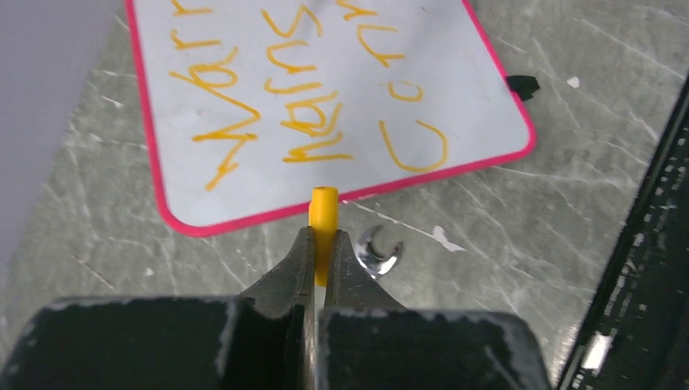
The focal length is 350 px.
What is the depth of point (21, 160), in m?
0.507
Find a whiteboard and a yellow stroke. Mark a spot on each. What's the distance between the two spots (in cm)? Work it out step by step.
Whiteboard: at (343, 93), depth: about 25.8 cm
Yellow stroke: at (419, 170), depth: about 24.6 cm
Gap across the image: about 7.8 cm
Depth gap = 25.8 - 24.6 = 1.2 cm
Total distance = sqrt(gap across the image^2 + depth gap^2) = sqrt(7.8^2 + 1.2^2) = 7.9 cm
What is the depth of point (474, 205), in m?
0.316
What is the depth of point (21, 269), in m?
0.525
